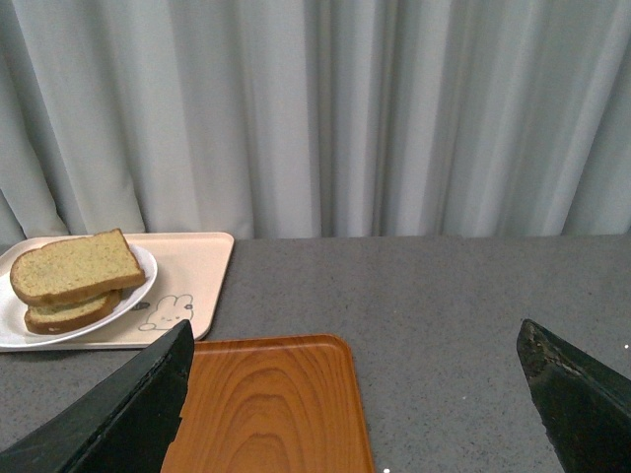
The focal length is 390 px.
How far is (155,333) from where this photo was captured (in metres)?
0.502

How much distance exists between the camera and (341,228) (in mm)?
736

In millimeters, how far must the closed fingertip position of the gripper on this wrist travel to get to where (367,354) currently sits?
392

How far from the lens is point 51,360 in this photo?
46.8cm

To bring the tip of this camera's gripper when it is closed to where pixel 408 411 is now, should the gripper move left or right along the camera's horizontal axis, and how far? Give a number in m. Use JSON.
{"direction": "right", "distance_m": 0.088}

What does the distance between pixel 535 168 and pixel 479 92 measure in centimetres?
17.9

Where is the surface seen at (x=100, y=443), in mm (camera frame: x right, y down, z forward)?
(-35, 33, 64)

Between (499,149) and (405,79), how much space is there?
19.2cm

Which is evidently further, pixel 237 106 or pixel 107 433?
pixel 237 106

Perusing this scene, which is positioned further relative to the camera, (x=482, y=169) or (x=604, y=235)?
(x=604, y=235)

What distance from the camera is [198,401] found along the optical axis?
0.413 metres

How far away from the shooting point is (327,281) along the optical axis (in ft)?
1.980

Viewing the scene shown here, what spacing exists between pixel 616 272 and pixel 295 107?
569 mm

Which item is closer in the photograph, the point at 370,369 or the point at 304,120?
the point at 370,369

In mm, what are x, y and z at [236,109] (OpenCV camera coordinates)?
(-124, -204, 609)

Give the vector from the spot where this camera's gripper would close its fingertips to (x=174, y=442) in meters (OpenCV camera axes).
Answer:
(-0.143, 0.170, 0.271)

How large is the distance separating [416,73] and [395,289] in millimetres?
329

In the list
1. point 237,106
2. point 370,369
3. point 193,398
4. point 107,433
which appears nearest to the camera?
point 107,433

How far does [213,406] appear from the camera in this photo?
406 millimetres

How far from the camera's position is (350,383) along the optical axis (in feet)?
1.408

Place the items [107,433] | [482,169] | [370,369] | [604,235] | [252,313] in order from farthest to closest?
[604,235] → [482,169] → [252,313] → [370,369] → [107,433]

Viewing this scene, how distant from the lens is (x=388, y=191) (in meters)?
0.711

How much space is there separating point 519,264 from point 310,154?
387mm

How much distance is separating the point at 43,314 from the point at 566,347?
0.566 metres

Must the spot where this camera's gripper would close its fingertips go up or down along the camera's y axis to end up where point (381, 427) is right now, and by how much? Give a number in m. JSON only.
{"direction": "down", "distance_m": 0.163}

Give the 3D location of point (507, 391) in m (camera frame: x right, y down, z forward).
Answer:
(0.207, 0.164, 0.423)

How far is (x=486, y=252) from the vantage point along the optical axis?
0.672 m
